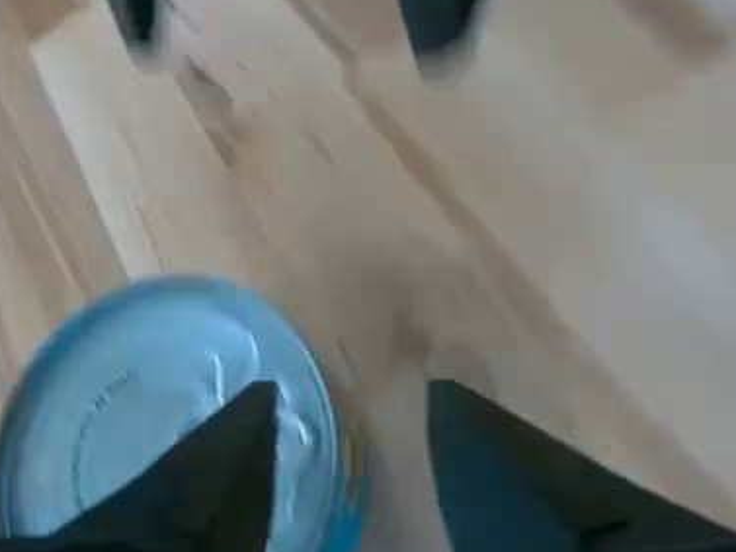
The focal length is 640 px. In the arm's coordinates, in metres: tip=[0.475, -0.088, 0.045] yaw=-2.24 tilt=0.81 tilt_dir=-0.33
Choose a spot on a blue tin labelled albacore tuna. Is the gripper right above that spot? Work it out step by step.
Blue tin labelled albacore tuna: at (145, 363)
Going straight down, the gripper lands at: (412, 456)
Offset right in the picture ≈ -0.051 m
Offset up in the picture ≈ 0.018 m
Picture right, in the arm's axes = (cos(yaw), sin(yaw)) = (cos(-2.24), sin(-2.24)) = (-0.620, -0.784)
Picture up, in the arm's axes = (-sin(yaw), cos(yaw)) = (0.784, -0.620)
Move = offset right · picture right + offset up · picture up = -0.051 · (-0.620, -0.784) + 0.018 · (0.784, -0.620) = (0.046, 0.029) m
Target = tip + move = (0.475, -0.088) + (0.046, 0.029) = (0.521, -0.059) m
Length of the move = √(0.046² + 0.029²) = 0.054 m
Lined up (within 0.02 m)? 0.054 ≥ 0.02, so no
